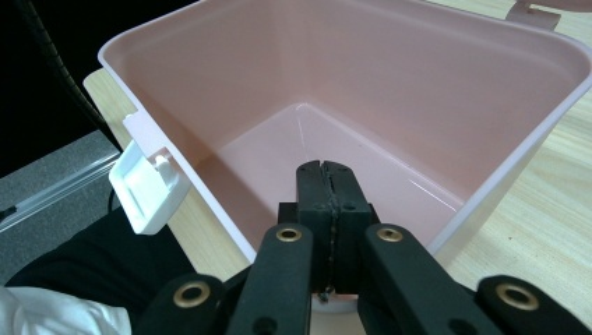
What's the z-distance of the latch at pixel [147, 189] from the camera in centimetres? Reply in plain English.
13.4 cm from the camera.
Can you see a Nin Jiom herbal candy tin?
Nope.
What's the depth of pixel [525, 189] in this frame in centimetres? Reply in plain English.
Around 22.4 cm.
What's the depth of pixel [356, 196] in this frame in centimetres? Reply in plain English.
Looks like 8.6 cm.
